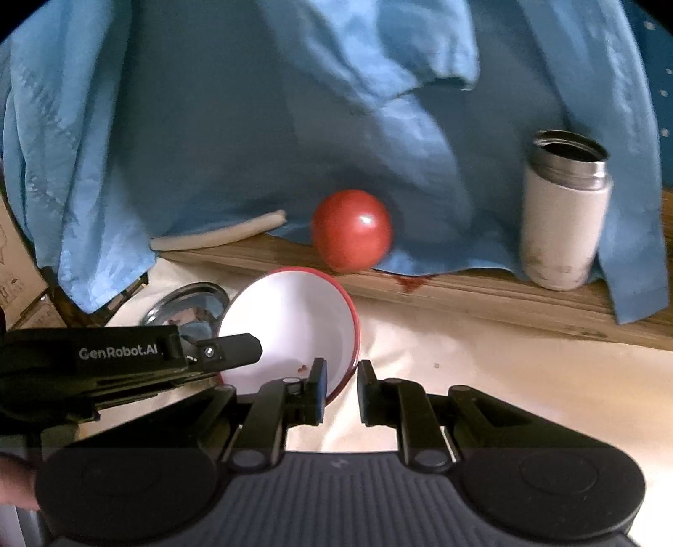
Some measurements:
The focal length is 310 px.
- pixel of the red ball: (352, 229)
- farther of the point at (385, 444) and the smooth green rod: not in the image
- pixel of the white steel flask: (564, 211)
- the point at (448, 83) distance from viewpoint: 12.8 cm
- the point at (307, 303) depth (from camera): 16.3 cm
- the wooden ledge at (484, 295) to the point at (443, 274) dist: 3.8 cm
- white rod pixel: (219, 238)
